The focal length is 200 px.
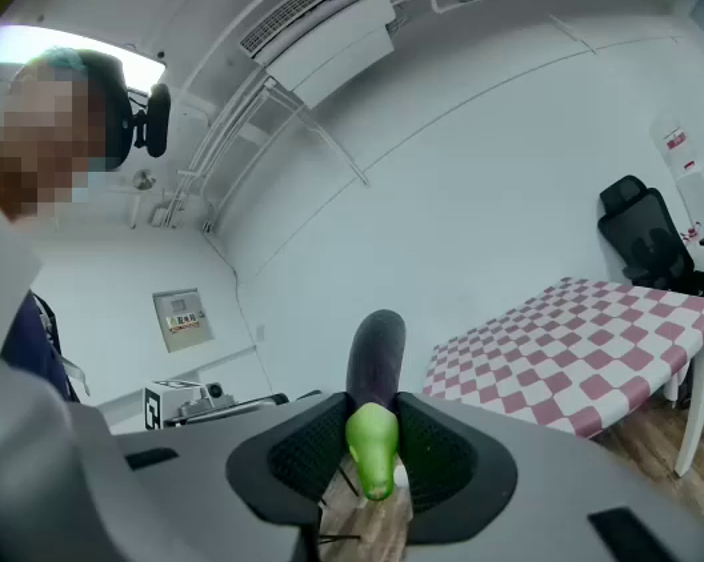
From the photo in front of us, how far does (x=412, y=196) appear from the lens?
1277 millimetres

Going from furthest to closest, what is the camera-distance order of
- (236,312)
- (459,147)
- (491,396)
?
(236,312), (459,147), (491,396)

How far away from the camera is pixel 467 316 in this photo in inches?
45.36

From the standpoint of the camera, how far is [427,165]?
1216 mm

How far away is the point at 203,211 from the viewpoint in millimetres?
1990

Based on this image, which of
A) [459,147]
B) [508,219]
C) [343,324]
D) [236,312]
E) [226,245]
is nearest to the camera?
[508,219]

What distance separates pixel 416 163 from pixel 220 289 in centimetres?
220.6

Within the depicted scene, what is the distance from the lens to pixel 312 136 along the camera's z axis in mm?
1619

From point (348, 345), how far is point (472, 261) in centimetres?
111.6

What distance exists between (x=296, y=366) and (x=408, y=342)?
1.169 metres

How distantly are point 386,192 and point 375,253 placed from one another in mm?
447

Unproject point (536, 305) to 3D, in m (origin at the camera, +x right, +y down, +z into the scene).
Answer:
(0.998, 0.121, 0.827)

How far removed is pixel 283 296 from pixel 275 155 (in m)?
1.420

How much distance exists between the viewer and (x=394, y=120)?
50.75 inches

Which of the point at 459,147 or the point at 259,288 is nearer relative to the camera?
the point at 459,147

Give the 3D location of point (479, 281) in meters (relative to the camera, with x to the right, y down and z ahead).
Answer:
(0.792, -0.004, 1.109)

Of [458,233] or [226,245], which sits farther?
[226,245]

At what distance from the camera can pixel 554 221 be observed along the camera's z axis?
859 millimetres

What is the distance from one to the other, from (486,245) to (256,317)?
2.174m

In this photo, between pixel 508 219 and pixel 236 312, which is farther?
pixel 236 312

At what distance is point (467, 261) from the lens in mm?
1139

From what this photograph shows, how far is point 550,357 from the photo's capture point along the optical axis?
0.441 metres

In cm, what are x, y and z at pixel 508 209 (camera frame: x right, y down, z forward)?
(95.0, -45.9, 99.6)
